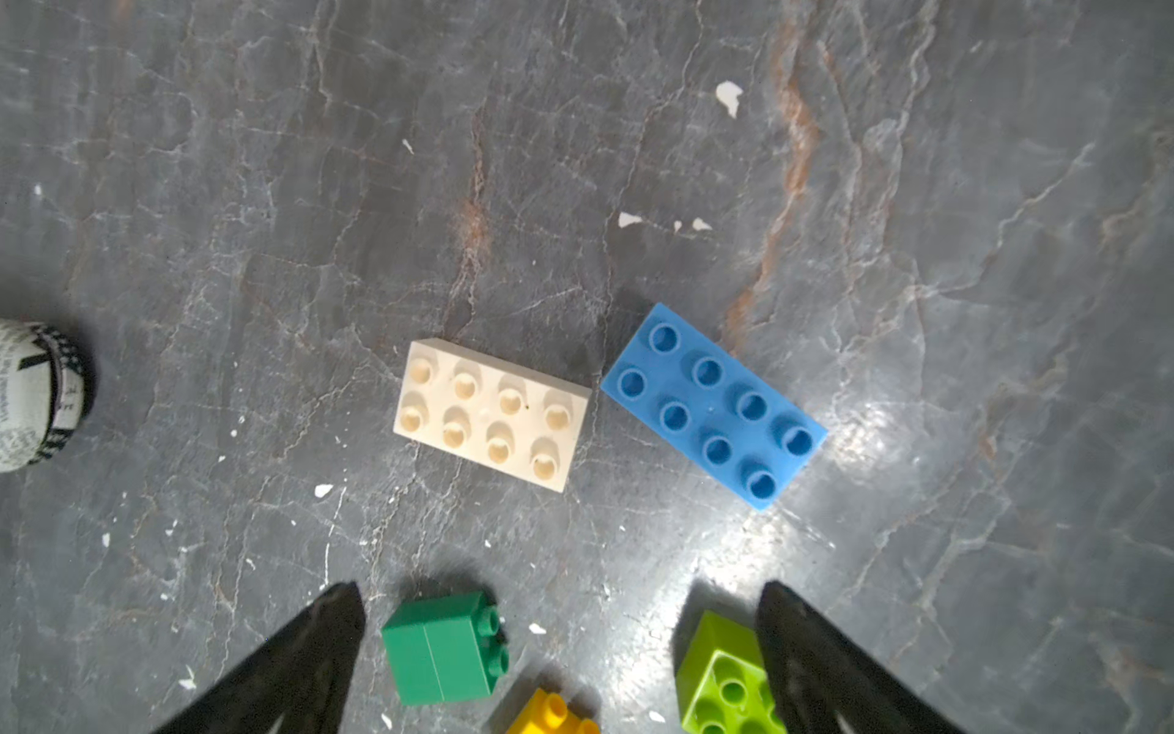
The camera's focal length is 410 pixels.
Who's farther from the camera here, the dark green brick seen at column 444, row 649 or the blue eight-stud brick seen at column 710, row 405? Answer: The dark green brick
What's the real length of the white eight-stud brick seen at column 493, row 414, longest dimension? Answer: 6.3 centimeters
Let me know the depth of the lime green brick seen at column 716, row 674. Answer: 13.7 centimeters
